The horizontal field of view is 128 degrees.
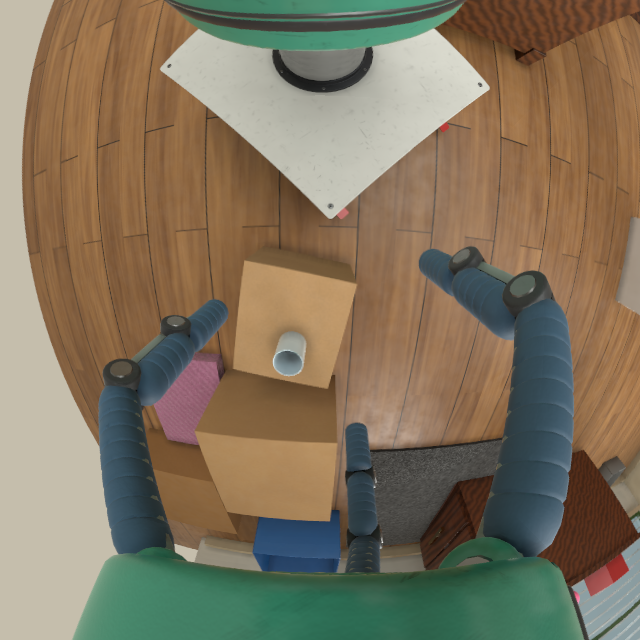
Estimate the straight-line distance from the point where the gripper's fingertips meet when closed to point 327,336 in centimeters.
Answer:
57.4

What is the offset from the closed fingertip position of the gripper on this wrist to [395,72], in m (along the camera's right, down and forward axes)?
(0.139, -0.498, 0.231)

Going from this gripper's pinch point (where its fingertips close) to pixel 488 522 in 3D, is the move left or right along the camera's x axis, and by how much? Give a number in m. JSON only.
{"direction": "right", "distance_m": 0.021}

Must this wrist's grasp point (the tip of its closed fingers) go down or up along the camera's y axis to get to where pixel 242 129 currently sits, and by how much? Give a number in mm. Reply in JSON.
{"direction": "up", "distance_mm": 384}

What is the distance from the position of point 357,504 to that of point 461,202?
3.010 ft

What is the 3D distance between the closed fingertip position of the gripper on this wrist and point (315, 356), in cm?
60.5

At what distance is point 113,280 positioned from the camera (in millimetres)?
916

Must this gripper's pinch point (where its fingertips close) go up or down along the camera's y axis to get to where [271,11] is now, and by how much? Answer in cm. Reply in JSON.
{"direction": "up", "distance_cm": 23.8}

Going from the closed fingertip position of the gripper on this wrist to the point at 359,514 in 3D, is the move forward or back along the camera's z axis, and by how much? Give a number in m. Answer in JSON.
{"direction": "back", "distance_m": 0.042}

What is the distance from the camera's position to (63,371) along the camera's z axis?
1127 millimetres

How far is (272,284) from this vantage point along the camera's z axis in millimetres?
687

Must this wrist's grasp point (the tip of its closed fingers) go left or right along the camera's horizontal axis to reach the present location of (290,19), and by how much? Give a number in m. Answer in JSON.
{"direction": "left", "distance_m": 0.031}

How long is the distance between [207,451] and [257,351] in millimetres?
371

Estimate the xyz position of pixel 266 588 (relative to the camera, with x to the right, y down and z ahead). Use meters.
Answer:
(-0.005, 0.025, 0.018)

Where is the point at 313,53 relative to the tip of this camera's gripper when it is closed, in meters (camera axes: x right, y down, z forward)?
(-0.018, -0.411, 0.129)

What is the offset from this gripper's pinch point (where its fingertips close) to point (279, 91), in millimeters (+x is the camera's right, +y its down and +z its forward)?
(-86, -453, 257)

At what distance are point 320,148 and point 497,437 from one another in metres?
1.504

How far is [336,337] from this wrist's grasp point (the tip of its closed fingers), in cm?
57.6

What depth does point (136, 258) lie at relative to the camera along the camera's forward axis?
882 mm

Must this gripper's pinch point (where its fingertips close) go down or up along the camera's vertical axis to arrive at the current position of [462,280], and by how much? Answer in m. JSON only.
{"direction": "up", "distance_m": 0.028}
